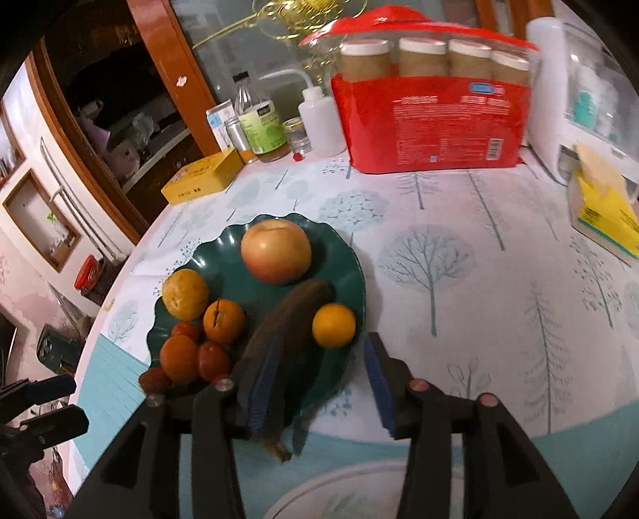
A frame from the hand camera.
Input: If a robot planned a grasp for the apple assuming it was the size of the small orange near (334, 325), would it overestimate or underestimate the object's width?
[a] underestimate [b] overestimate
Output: [a]
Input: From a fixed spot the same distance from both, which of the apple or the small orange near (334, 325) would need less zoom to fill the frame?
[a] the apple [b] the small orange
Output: [a]
